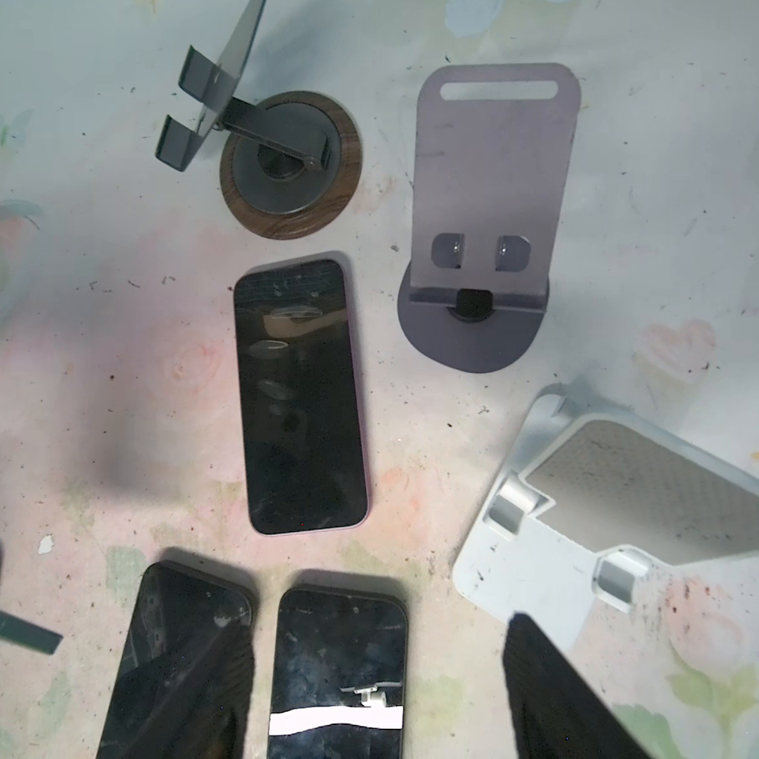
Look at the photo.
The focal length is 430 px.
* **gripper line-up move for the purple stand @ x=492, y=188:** 5cm right, 8cm up
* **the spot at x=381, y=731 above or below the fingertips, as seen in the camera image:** below
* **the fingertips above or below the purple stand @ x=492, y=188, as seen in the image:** below
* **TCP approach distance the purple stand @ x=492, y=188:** 13cm
